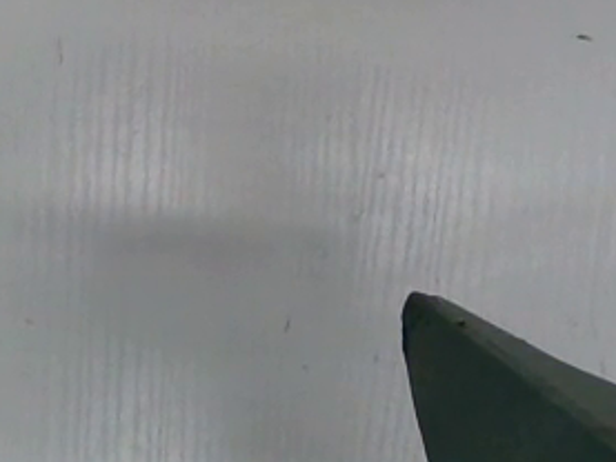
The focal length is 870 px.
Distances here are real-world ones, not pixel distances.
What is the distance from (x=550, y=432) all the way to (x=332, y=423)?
0.170m

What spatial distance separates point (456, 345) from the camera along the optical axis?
0.129 meters

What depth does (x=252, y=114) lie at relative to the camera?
0.844 feet

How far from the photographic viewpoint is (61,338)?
0.258m

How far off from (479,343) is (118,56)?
16.6 cm

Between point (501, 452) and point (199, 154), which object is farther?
point (199, 154)

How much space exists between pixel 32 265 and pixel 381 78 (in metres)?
0.118

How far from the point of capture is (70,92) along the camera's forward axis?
0.830ft

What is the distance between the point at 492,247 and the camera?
265mm

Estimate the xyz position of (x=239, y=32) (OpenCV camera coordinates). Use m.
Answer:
(-0.021, -0.059, 0.256)

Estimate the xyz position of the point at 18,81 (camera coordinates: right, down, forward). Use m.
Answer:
(-0.087, -0.045, 0.252)

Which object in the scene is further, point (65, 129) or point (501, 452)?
point (65, 129)

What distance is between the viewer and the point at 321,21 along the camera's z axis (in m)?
0.257

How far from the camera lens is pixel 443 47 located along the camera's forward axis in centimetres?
26.0

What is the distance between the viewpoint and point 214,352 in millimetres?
261

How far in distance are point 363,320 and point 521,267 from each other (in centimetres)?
4.8

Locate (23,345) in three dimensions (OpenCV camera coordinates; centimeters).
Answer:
(-8.7, 3.5, 25.7)

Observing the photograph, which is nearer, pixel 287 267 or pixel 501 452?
pixel 501 452

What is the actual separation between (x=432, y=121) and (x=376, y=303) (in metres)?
0.056

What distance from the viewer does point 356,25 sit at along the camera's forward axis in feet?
0.846

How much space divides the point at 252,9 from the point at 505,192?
3.58 inches
